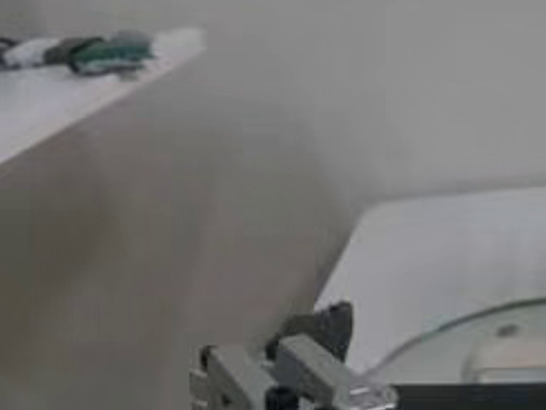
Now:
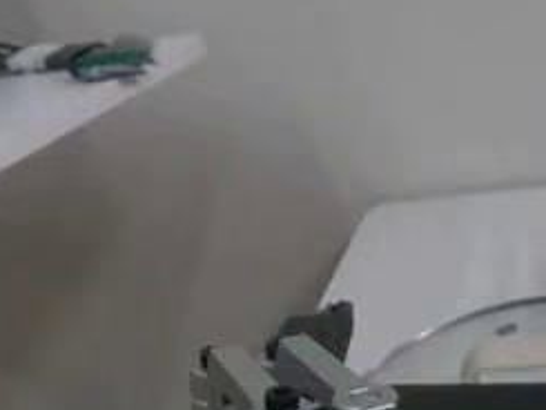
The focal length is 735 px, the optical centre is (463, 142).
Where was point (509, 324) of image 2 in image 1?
[510, 324]
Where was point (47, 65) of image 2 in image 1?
[45, 60]
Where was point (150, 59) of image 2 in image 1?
[149, 54]
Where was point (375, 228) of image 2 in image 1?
[374, 226]
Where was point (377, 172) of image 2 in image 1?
[377, 170]
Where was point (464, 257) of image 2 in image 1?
[464, 256]
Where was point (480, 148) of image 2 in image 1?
[480, 147]
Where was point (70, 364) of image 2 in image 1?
[66, 360]
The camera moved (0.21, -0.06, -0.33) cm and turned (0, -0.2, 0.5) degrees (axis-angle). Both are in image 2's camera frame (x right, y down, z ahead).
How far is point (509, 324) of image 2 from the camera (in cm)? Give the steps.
In image 1: (510, 324)
Lens distortion: small
Without the rotation = (510, 324) rotated by (0, 0.2, -0.5) degrees = (514, 324)
Disparity in x = 514 - 509 = 5 px, too small to triangulate
Depth ~ 49.9 cm
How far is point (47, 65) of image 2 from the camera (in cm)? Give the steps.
In image 1: (45, 60)
Lens distortion: small
Without the rotation = (45, 60) rotated by (0, 0.2, -0.5) degrees = (48, 64)
Disparity in x = 48 - 47 = 1 px, too small to triangulate
Depth ~ 54.9 cm
